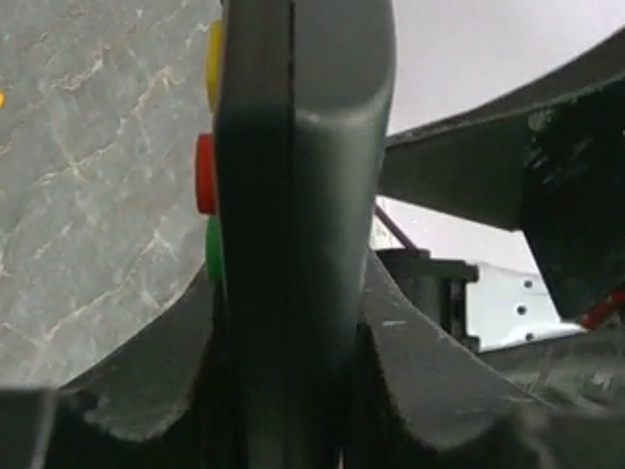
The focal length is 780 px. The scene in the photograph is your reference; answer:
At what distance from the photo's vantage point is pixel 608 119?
0.236 m

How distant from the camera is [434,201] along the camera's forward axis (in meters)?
0.251

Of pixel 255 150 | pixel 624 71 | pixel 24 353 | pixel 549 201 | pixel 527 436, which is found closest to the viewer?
pixel 527 436

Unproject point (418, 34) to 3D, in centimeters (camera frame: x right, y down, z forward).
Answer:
(10.5, -19.8, 75.0)

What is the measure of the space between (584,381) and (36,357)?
0.270 metres

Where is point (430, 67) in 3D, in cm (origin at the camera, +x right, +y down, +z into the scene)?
(11.9, -16.7, 76.3)

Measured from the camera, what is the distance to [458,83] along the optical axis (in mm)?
764

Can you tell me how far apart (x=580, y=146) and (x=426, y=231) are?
636mm

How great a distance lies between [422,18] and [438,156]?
54.4 cm

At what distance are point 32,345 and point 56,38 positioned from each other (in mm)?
150

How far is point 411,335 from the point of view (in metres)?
0.092

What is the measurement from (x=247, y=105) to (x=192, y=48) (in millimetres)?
466

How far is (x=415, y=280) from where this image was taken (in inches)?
19.78

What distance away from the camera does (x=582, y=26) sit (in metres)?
0.703

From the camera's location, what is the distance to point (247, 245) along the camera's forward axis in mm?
63

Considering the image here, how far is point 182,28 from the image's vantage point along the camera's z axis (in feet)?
1.598

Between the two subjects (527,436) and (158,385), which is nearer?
(527,436)

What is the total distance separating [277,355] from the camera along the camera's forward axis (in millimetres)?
74

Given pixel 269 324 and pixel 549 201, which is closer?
pixel 269 324

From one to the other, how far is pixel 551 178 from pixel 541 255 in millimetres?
27

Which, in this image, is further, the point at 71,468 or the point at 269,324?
the point at 269,324

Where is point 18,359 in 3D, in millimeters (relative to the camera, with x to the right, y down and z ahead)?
(-133, 56, 356)

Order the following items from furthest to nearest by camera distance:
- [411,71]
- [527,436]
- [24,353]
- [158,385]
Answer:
[411,71], [24,353], [158,385], [527,436]
